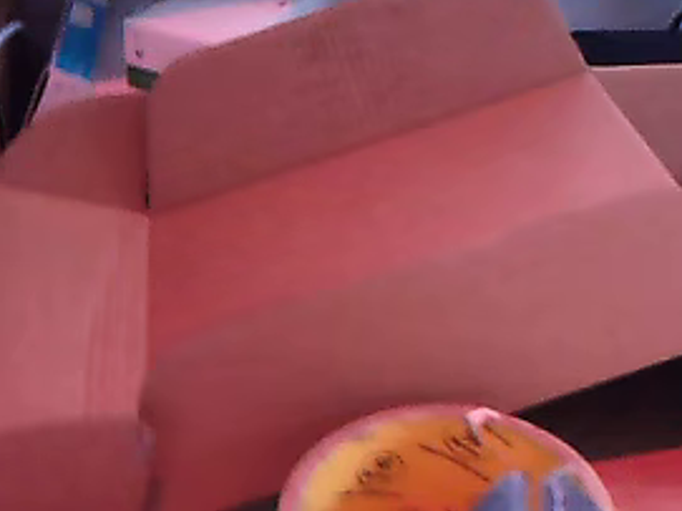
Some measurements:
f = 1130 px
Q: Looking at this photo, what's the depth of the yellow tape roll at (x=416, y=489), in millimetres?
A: 329 millimetres
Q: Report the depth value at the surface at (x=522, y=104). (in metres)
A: 0.480 metres
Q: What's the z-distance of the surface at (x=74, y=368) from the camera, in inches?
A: 14.1 inches
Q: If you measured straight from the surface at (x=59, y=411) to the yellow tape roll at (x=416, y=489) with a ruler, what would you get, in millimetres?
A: 102 millimetres
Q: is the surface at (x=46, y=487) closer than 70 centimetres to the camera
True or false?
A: True
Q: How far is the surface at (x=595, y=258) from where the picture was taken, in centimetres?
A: 30.9 centimetres
